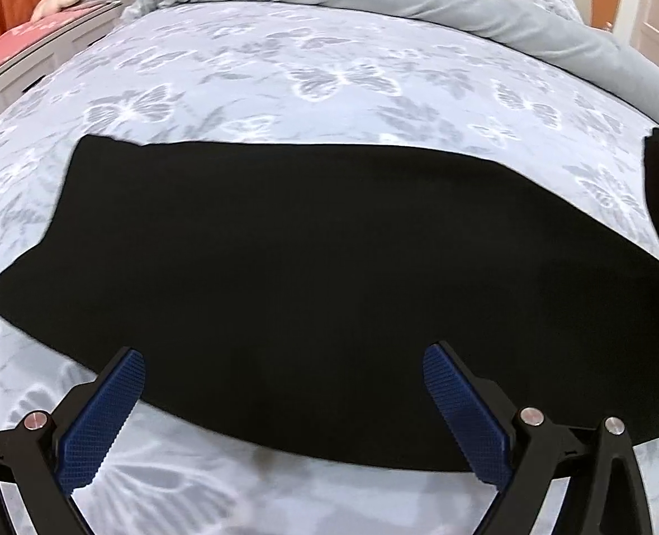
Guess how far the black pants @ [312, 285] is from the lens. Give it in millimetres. Approximately 197 mm.
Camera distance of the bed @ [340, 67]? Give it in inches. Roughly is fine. Approximately 16 in.
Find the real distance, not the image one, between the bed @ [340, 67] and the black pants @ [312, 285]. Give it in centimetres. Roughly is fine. Approximately 36 cm.
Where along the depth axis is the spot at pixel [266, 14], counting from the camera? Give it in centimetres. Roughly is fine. Approximately 61 cm.
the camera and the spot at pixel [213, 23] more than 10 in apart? Yes.
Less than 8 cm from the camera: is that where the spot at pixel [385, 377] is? No.
